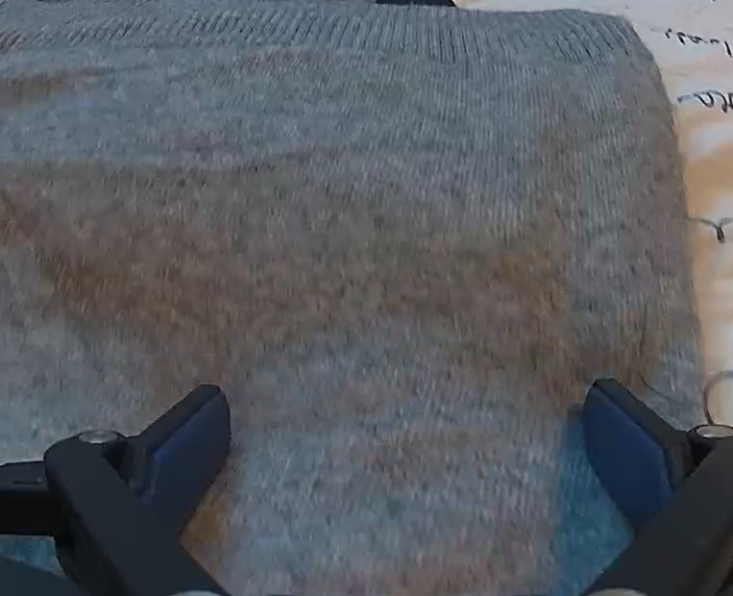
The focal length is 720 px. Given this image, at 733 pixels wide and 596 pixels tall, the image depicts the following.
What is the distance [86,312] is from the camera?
0.548ft

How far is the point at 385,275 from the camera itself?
17.6 cm

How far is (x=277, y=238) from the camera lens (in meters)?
0.181

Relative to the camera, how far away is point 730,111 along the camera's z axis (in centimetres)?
23.8

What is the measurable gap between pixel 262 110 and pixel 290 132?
0.052 feet

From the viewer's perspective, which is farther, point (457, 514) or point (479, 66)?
point (479, 66)

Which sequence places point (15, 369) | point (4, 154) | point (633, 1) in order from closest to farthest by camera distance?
point (15, 369) < point (4, 154) < point (633, 1)

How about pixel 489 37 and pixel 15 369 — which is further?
pixel 489 37

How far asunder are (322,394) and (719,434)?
8.8 centimetres

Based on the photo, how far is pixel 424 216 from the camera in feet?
0.607

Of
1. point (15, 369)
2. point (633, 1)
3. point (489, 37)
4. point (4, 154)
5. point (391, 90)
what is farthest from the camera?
point (633, 1)

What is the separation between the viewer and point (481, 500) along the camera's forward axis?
14.1cm

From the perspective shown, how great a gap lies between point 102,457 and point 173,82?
0.166 meters

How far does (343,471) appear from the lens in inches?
5.78

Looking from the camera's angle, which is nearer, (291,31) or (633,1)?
(291,31)

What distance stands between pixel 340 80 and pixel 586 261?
0.341ft

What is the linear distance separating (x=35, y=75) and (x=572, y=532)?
22.2cm

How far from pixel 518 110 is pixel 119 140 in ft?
0.401

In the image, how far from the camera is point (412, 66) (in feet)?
0.765

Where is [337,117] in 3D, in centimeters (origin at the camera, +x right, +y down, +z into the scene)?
(-0.9, -5.5, 21.3)

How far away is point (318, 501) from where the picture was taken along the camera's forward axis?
0.143 m

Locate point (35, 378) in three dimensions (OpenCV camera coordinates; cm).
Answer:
(-7.8, 2.0, 15.5)

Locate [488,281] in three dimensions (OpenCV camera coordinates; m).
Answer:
(0.030, -0.004, 0.173)
